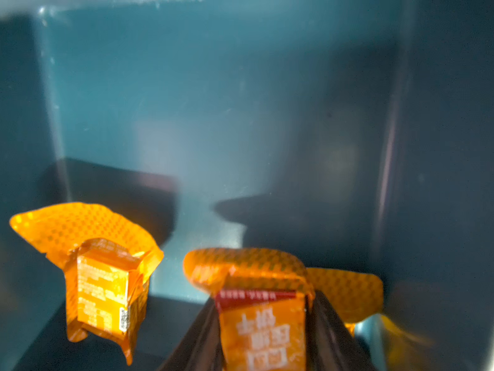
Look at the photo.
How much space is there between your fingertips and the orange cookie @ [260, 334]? ~2.0 cm
